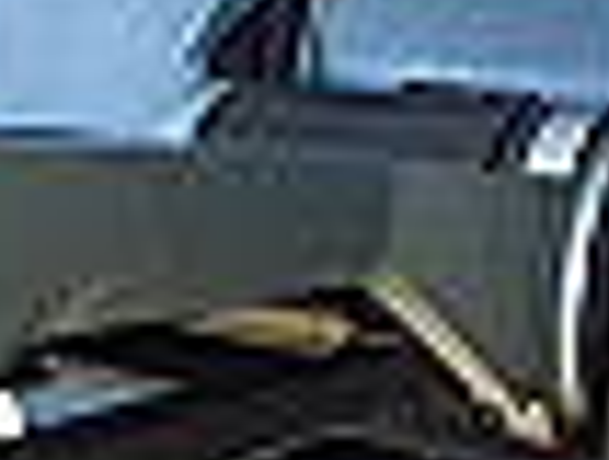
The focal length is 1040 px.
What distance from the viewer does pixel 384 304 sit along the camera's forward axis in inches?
10.69

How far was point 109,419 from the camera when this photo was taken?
21.3 centimetres

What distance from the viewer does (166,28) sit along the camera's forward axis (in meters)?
0.550

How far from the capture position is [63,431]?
0.203m

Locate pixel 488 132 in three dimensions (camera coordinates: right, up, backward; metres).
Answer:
(0.068, 0.036, -0.376)

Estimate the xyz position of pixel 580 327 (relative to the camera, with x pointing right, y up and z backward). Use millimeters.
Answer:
(98, -35, -358)

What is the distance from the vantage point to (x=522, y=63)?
1.483ft

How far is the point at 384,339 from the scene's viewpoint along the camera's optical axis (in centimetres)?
28.6

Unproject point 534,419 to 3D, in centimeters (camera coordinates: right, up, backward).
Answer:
(8.1, -6.7, -35.8)

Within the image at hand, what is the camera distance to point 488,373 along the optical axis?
1.023 ft

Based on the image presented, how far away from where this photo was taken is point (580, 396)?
14.37 inches

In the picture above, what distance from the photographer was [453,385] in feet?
0.995
